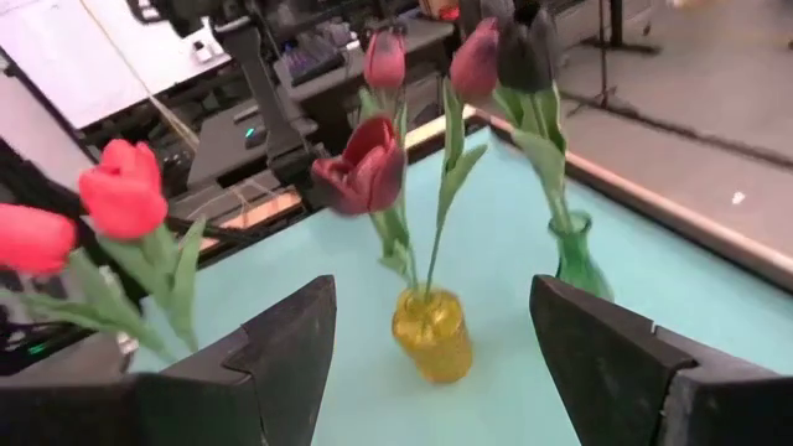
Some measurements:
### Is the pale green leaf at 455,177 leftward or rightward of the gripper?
Right.

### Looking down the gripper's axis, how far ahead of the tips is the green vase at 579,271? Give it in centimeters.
23.9 cm.

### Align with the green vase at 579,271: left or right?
Right.

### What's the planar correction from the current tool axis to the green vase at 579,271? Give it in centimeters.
Right by 15.2 cm / down by 11.8 cm.

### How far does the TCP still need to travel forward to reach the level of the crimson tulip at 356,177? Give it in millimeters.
83 mm.

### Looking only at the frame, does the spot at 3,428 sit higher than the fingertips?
No.

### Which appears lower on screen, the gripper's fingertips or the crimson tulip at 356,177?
The gripper's fingertips.

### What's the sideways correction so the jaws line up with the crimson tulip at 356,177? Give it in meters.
Left by 0.033 m.

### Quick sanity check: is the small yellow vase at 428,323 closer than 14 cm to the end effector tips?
No.

